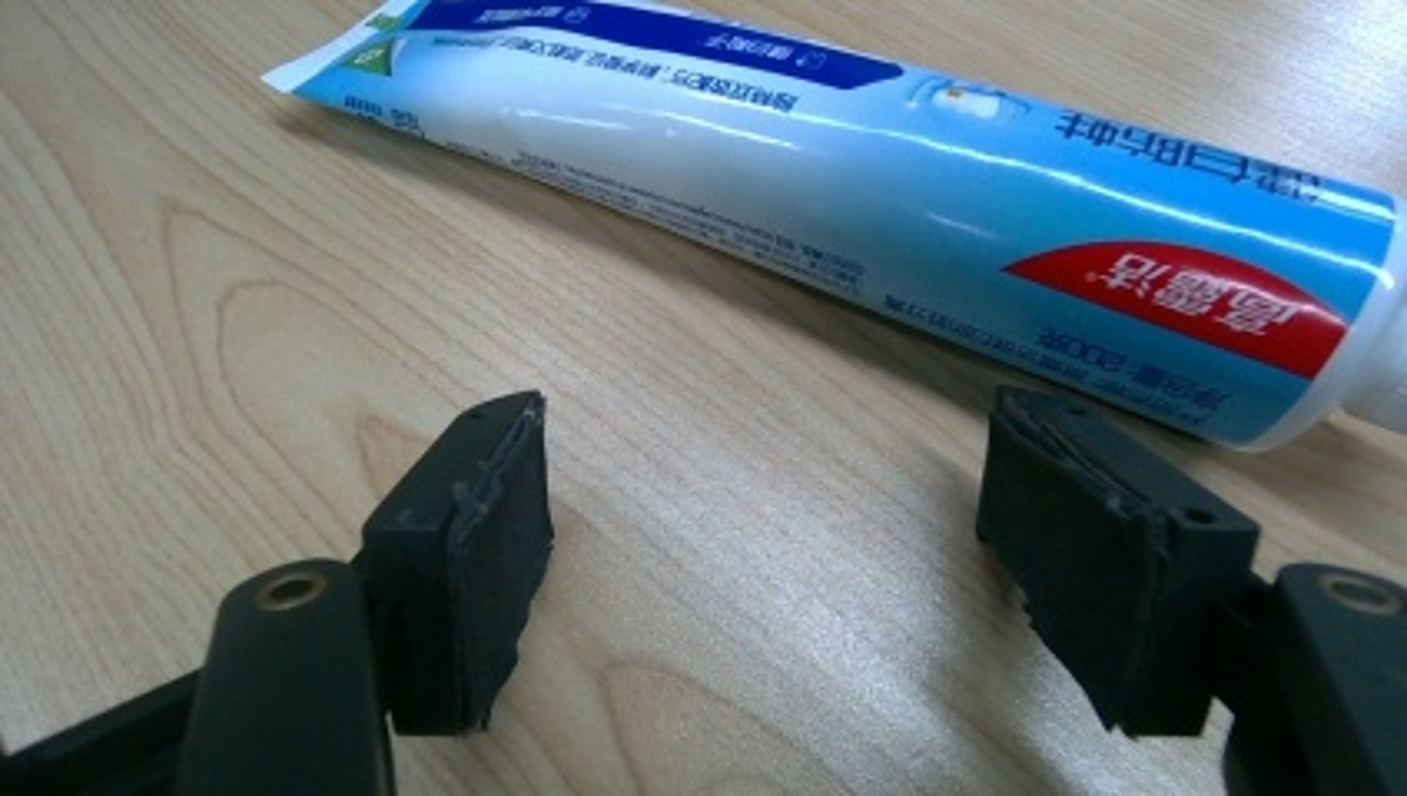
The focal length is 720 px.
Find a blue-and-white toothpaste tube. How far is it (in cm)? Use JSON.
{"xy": [1156, 266], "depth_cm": 9.1}
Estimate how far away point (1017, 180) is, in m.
0.097
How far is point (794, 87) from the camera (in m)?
0.110
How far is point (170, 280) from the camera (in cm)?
13.5
